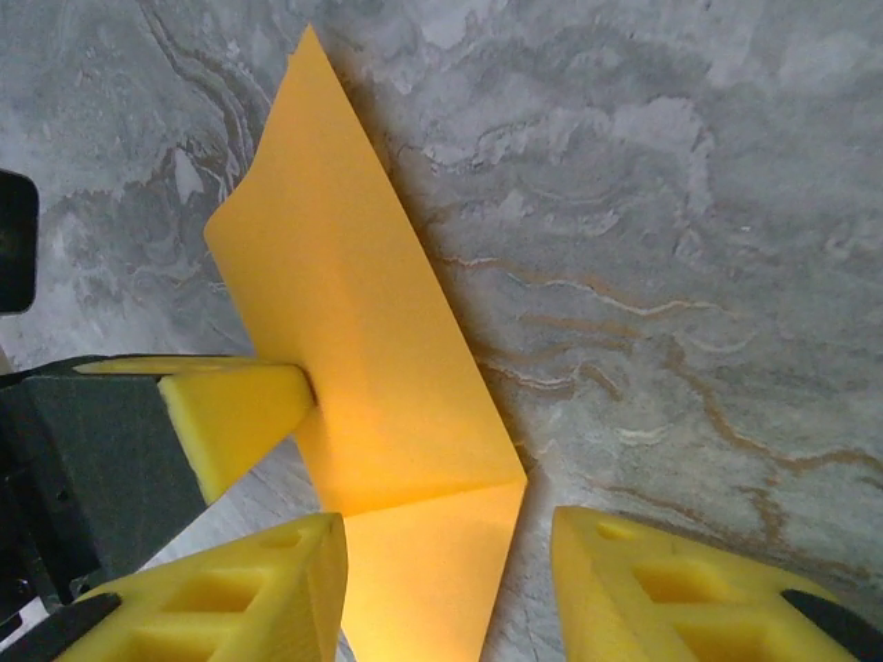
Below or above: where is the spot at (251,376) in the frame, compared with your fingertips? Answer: In the frame, the spot at (251,376) is above the fingertips.
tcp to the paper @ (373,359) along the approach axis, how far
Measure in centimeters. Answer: Roughly 4.8 centimeters ahead of the tips.
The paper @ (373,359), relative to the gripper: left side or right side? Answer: My answer: left.
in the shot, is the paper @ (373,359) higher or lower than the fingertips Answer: The paper @ (373,359) is higher in the shot.
